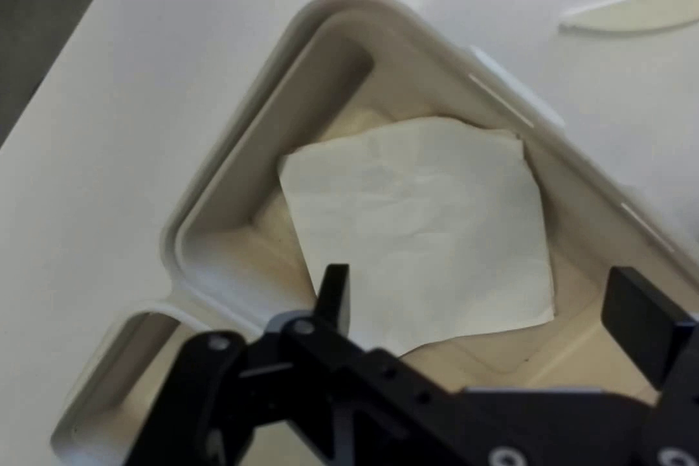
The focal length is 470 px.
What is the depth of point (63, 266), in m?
0.26
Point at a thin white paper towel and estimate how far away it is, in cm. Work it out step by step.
Pixel: (412, 195)
Edges: (304, 258), (541, 208)
Apparent size = √((541 − 304)² + (258 − 208)²) = 242 px
Physical size ≈ 12.2 cm
Distance from the camera = focal length × physical size / apparent size = 470 × 12.2 / 242 = 23.7 cm
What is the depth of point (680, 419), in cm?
7.7
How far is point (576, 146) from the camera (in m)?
0.19
